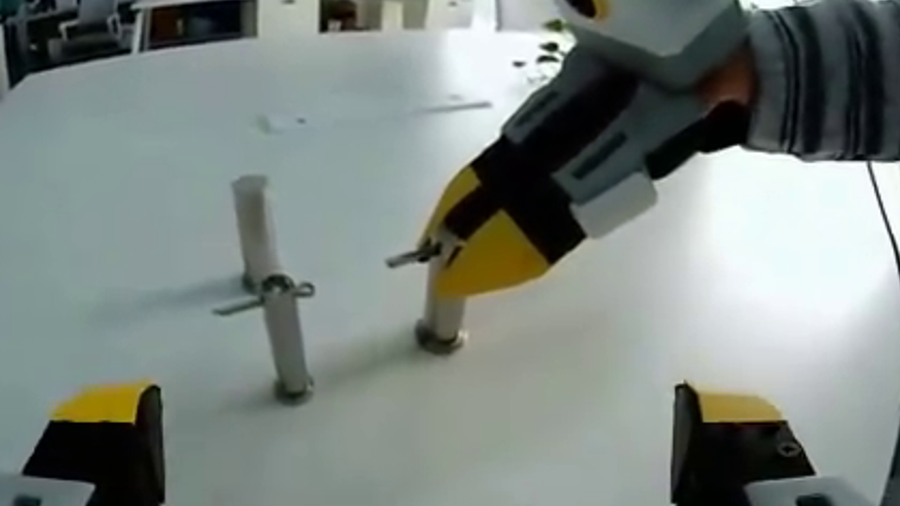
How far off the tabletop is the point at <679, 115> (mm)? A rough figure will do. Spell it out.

One hundred thirty-five millimetres

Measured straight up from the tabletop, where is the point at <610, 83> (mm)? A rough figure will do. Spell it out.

One hundred thirty-four millimetres

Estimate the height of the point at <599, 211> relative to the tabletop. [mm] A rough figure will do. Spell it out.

Ninety-four millimetres

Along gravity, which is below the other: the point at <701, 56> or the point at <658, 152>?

The point at <658, 152>

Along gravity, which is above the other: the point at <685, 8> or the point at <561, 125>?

The point at <685, 8>

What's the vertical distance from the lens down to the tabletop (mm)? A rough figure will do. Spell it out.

One hundred seventy-two millimetres

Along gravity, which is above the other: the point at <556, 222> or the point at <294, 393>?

The point at <556, 222>

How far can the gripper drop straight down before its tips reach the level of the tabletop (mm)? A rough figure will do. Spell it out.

Sixty-six millimetres

